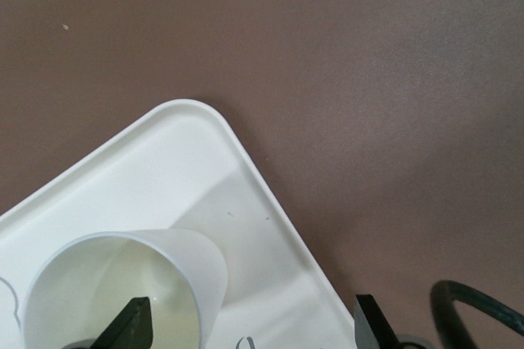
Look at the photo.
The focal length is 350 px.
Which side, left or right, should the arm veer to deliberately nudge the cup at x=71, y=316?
left
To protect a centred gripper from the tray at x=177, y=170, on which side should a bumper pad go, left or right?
left
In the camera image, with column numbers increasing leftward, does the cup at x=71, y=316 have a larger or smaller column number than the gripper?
larger
